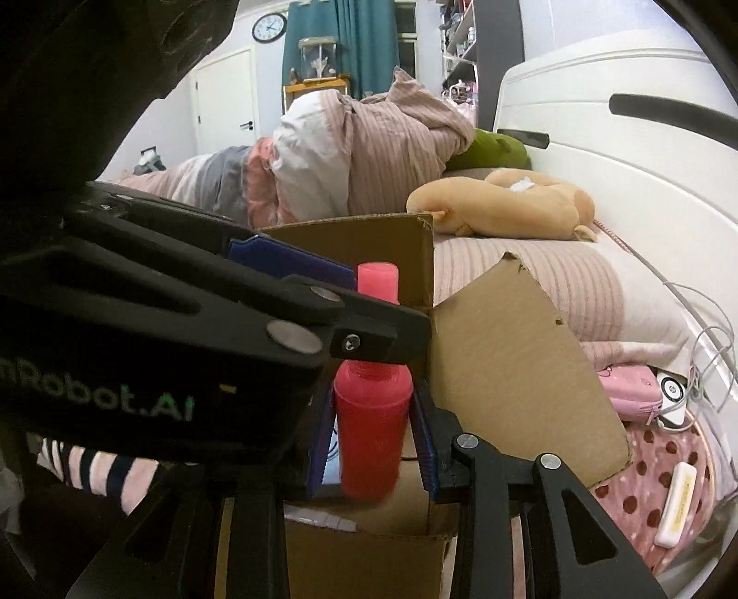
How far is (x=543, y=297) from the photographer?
4.77 inches

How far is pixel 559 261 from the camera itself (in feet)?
0.890

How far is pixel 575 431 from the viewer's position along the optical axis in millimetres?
69

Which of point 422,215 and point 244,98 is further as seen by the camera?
point 244,98

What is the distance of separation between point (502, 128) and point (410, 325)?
137.1 centimetres

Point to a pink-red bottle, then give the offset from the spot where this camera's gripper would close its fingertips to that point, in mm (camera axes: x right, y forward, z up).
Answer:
[369,429], offset (-1, -25, -8)

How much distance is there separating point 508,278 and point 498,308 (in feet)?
0.070

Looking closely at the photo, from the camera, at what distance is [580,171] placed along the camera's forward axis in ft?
1.579

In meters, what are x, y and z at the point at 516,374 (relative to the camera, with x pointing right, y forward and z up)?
(0.062, 0.107, -0.025)

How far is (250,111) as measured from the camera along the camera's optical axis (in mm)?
2405

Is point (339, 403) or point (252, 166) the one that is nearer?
point (339, 403)

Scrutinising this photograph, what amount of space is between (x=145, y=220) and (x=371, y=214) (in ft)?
1.971

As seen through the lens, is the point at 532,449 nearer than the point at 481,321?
Yes

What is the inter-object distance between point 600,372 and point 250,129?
11.716 ft

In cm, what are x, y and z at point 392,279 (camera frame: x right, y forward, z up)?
(0.8, 9.2, 1.1)

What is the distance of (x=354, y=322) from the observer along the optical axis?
0.228 feet

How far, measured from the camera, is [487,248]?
329 millimetres

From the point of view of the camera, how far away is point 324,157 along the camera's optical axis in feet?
1.648
